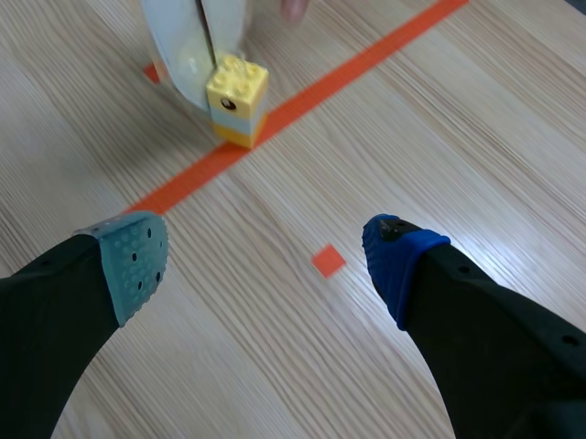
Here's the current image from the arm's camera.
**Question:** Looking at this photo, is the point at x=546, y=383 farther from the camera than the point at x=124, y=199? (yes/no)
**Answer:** No

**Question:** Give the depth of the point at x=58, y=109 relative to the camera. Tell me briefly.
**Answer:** I'd estimate 0.285 metres.

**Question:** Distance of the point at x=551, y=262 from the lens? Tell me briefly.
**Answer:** 0.284 metres or so.

